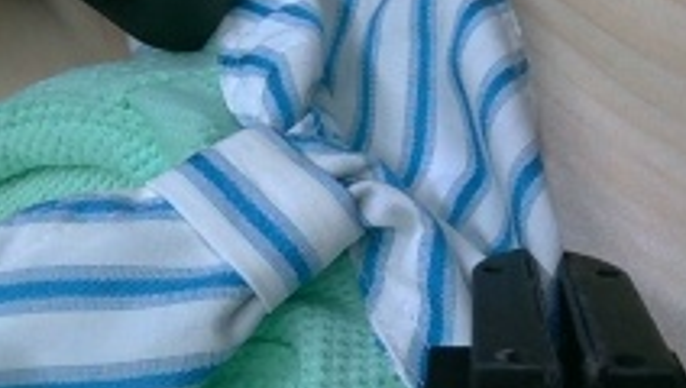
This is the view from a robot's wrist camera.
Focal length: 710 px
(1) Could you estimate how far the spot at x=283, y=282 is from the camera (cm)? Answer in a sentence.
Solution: From the lens, the spot at x=283, y=282 is about 8.6 centimeters away.
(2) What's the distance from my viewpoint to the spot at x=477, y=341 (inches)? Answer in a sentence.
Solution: The spot at x=477, y=341 has a depth from the camera of 2.9 inches.
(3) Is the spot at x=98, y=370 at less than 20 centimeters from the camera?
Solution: yes
